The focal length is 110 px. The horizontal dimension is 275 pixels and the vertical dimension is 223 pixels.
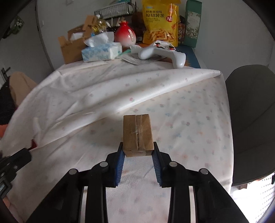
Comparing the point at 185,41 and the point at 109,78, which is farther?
the point at 185,41

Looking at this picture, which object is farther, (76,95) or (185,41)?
(185,41)

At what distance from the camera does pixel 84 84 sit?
24.1 centimetres

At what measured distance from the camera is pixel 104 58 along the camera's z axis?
1.019 ft

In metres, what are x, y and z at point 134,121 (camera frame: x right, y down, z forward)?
(-0.004, 0.005, 0.128)

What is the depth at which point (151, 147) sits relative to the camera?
10.6cm

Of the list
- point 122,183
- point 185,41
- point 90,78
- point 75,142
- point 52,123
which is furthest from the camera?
point 185,41

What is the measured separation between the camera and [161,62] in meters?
0.29

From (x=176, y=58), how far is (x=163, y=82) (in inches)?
5.09

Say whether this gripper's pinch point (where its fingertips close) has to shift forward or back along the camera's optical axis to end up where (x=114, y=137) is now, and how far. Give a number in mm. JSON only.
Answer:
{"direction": "forward", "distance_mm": 19}

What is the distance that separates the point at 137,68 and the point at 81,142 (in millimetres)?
234

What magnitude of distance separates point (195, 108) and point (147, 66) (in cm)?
17.8

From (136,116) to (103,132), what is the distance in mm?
60

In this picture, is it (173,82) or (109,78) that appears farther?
(109,78)

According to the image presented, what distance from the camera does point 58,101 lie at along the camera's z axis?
0.690 feet

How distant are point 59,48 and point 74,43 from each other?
1078 mm

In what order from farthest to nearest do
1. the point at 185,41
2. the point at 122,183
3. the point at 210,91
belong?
the point at 185,41
the point at 210,91
the point at 122,183

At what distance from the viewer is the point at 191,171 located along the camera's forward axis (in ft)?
0.23

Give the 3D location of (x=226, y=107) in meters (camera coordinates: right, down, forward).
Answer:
(0.203, -0.022, 0.177)

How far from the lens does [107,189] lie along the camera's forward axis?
0.10 meters

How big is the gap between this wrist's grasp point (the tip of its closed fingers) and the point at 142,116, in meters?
0.04

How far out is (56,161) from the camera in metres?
0.12

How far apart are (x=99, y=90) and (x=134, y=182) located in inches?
6.73

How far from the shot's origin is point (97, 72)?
28.0cm

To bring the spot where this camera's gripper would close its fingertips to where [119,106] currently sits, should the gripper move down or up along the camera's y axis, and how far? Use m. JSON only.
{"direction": "up", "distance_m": 0.055}

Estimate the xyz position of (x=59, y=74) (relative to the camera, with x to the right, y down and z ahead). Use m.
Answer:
(-0.300, -0.167, 0.299)

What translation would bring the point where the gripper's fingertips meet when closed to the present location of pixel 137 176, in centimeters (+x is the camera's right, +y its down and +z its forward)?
(-0.1, 3.6, -1.5)
